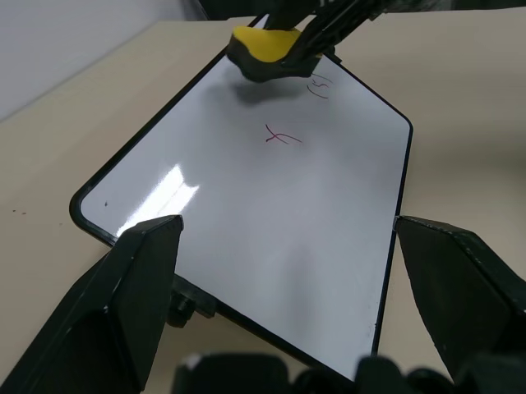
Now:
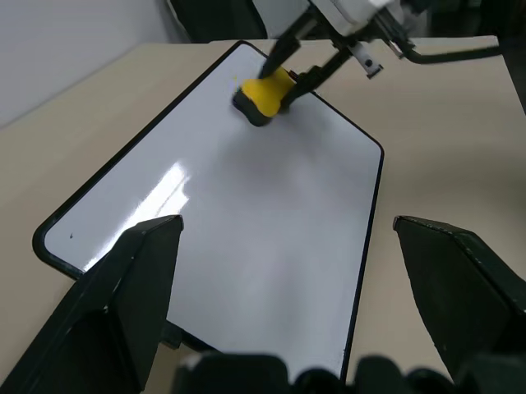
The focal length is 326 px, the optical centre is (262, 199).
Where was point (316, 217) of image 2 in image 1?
[343, 197]
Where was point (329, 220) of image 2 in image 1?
[358, 200]
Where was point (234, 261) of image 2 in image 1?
[262, 239]
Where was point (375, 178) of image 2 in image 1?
[403, 158]
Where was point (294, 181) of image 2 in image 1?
[322, 159]
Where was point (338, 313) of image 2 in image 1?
[367, 295]
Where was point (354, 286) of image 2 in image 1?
[383, 268]
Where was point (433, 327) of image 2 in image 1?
on the gripper
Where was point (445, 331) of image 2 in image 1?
on the gripper
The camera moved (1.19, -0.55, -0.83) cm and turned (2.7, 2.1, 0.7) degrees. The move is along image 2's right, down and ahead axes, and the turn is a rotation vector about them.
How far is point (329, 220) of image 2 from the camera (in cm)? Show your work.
Same point in image 1: (358, 200)
Lens distortion: small
With the camera's turn undone = (358, 200) rotated by (-2.7, -2.1, -0.7) degrees = (345, 214)
Parallax in x = 345 − 329 = 16 px
Pixels from centre = 345 − 262 = 83 px
Depth = (focal length × move right − pixels from centre × move ahead) ÷ parallax = (326 × 1.19 − 83 × (-0.83)) ÷ 16 = (387.94 − (-68.89)) ÷ 16 = 456.83 ÷ 16 = 28.6 cm
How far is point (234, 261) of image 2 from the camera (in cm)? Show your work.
Same point in image 1: (262, 239)
Lens distortion: small
With the camera's turn undone = (262, 239) rotated by (-2.7, -2.1, -0.7) degrees = (251, 255)
Parallax in x = 251 − 234 = 17 px
Pixels from centre = 251 − 262 = -11 px
Depth = (focal length × move right − pixels from centre × move ahead) ÷ parallax = (326 × 1.19 − (-11) × (-0.83)) ÷ 17 = (387.94 − 9.13) ÷ 17 = 378.81 ÷ 17 = 22.3 cm
